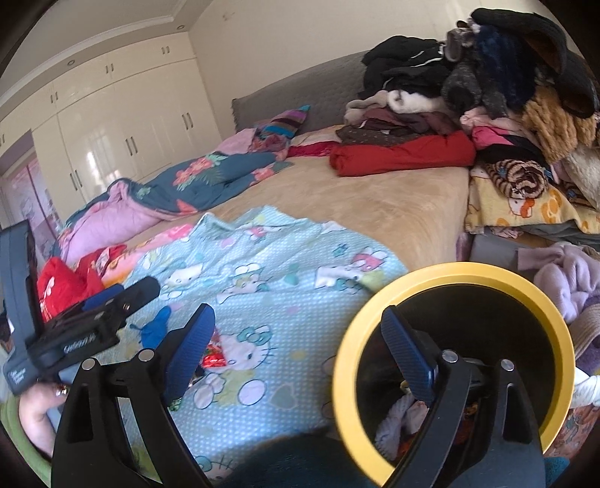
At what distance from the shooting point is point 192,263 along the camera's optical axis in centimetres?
47.6

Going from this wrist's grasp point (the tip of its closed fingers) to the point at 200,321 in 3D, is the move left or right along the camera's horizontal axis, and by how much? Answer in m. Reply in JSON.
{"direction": "left", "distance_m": 0.049}

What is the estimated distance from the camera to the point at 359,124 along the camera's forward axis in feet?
2.448

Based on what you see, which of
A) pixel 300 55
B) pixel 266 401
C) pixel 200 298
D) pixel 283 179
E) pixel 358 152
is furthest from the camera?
pixel 300 55

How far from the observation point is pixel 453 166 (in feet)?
1.996

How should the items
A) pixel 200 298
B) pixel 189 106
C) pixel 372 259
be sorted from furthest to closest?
pixel 189 106, pixel 200 298, pixel 372 259

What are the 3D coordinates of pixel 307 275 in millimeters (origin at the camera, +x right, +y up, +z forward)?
(13, -42, 328)

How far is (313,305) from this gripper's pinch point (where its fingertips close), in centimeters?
17.1

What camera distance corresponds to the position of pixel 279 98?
1.619m

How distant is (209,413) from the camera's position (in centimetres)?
19.2

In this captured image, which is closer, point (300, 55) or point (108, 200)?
point (108, 200)

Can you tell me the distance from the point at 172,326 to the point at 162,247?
27.1 centimetres

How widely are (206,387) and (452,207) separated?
0.653 metres

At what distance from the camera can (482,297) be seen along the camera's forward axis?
0.728ft

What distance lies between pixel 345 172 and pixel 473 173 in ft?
1.521

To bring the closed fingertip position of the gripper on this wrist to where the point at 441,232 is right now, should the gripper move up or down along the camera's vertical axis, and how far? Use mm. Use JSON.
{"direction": "up", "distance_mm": 69}

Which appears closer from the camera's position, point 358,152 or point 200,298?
point 200,298

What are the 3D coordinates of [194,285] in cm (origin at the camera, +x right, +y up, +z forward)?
(-20.6, -7.8, 41.8)

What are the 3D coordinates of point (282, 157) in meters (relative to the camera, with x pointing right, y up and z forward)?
(-0.092, 0.520, 1.281)

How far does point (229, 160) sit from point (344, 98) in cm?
88.7

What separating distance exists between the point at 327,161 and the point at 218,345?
96.0 centimetres

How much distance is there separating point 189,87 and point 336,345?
132.47 inches

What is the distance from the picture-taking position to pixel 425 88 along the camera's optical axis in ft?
1.955

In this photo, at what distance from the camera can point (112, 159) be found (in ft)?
6.124

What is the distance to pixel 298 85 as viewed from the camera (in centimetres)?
145.0

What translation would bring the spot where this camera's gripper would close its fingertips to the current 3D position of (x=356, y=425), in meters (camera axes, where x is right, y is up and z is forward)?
(0.045, -0.106, 0.008)

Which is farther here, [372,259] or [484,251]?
[484,251]
